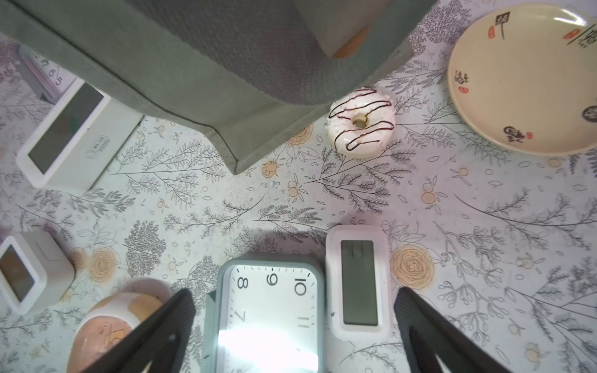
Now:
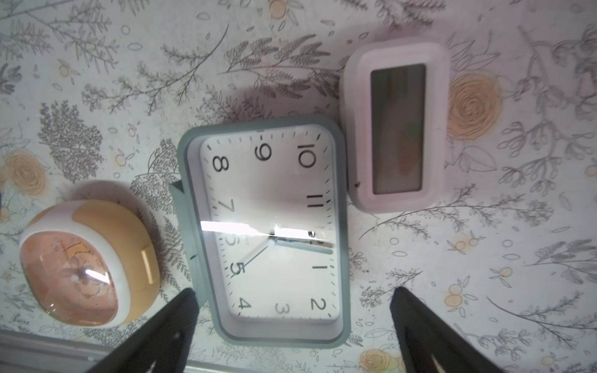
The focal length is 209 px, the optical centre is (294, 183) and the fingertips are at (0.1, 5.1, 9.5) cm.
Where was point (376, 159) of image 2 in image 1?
[345, 297]
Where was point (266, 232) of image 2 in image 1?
[265, 343]
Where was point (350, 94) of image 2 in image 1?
[329, 252]
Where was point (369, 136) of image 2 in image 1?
[341, 280]
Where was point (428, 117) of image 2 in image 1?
[377, 274]
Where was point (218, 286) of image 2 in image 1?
out of view
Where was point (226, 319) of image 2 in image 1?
out of view
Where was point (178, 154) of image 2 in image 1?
[215, 270]
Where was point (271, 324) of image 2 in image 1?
out of view
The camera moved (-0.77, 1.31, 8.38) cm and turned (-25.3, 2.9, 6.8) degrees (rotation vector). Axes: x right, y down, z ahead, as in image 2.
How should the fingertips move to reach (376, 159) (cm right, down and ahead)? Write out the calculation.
Match in image 1: (345, 297)
Lens distortion: small
Without the rotation = (345, 297) rotated by (25.3, -2.9, -6.8) degrees = (335, 190)
Shift in x = 335 − 376 = -41 px
Pixels from centre = 335 − 294 = 41 px
Depth = (focal length × move right − pixels from centre × move ahead) ÷ shift = (209 × (-0.77) − 41 × 8.38) ÷ (-41) = (-160.93 − 343.58) ÷ (-41) = -504.51 ÷ (-41) = 12.3 cm
Right of the camera = (x − centre x) × depth ÷ focal length = (376 − 294) × 12.3 ÷ 209 = 4.8 cm
Down from the camera = (y − centre y) × depth ÷ focal length = (159 − 183) × 12.3 ÷ 209 = -1.4 cm
Offset = (right, down, depth) − fingertips = (4.8, -1.4, 12.3) − (0.1, 5.1, 9.5) = (4.7, -6.5, 2.8) cm
Would closing now pinch that exact spot? no
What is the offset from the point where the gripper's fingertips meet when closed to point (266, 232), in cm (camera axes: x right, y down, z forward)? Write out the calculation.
Match in image 1: (265, 343)
Lens distortion: small
Without the rotation = (265, 343) rotated by (25.3, -2.9, -6.8) degrees = (271, 231)
Shift in x = 271 − 266 = 5 px, too small to triangulate
Depth ≈ 14.3 cm
Right of the camera ≈ -1.9 cm
Down from the camera ≈ 3.1 cm
Offset = (right, down, depth) − fingertips = (-1.9, 3.1, 14.3) − (0.1, 5.1, 9.5) = (-2.0, -2.0, 4.8) cm
Would closing now pinch that exact spot? no
